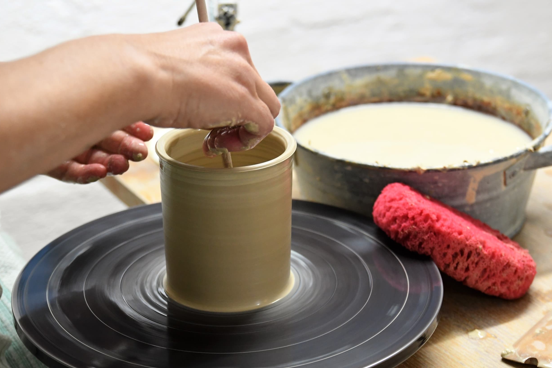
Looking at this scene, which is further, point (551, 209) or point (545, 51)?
point (545, 51)

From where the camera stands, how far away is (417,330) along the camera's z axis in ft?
2.00

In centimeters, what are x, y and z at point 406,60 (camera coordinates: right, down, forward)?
(41, -39, 178)

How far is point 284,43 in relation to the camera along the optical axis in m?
2.24

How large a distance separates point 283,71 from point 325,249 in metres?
1.61

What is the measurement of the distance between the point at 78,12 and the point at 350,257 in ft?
4.87

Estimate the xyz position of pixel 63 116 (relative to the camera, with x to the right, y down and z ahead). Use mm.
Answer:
(-175, -55, 471)

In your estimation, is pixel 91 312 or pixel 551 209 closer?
pixel 91 312

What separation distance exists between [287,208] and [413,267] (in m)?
0.19

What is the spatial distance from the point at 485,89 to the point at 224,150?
649mm

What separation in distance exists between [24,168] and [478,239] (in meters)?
0.54

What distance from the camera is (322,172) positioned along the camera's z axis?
2.84ft

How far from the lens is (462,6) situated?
96.8 inches

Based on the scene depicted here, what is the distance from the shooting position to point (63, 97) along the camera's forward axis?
469 mm

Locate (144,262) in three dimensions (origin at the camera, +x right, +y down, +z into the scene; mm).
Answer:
(-179, 107, 775)

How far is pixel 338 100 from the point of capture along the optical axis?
1.15 m

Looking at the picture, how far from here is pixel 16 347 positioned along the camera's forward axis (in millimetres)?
779

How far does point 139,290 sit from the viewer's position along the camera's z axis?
72 centimetres

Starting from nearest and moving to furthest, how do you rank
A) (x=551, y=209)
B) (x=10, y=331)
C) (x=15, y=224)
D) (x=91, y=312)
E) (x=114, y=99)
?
(x=114, y=99)
(x=91, y=312)
(x=10, y=331)
(x=551, y=209)
(x=15, y=224)

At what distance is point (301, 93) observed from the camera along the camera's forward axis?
106cm

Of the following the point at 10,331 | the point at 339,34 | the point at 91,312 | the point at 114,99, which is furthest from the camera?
the point at 339,34

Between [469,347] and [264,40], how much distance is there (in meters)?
1.69

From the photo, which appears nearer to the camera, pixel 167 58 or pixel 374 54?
pixel 167 58
